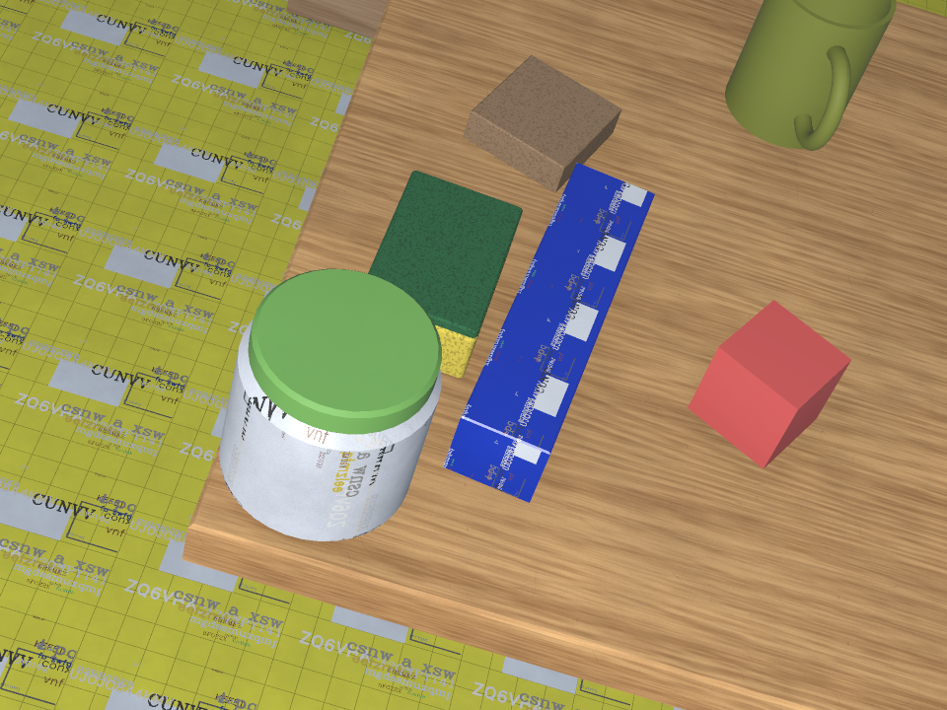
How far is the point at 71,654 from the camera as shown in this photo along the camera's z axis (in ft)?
5.836

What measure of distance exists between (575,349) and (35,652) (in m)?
1.058

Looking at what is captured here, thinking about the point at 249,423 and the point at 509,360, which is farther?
the point at 509,360

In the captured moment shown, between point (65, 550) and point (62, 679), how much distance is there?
147mm

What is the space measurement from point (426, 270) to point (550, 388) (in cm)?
8.8

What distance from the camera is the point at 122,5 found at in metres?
2.381

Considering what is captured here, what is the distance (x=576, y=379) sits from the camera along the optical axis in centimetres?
85.9

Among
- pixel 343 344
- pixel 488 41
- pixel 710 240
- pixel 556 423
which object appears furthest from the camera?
pixel 488 41

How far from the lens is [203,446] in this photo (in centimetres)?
196.9

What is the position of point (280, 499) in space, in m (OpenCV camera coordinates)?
(-0.083, 0.063, 0.793)

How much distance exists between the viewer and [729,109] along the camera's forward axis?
1071 mm

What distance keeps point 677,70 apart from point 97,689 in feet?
3.166

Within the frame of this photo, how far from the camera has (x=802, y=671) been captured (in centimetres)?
83.2

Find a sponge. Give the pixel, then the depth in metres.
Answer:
(448, 257), 0.894 metres

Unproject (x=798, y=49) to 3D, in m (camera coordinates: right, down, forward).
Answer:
(0.179, -0.169, 1.011)

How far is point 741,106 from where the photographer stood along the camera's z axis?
3.477 feet

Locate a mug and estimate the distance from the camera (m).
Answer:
[804,67], 1.017 m

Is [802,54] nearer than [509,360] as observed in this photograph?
No

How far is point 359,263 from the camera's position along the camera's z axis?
930 mm
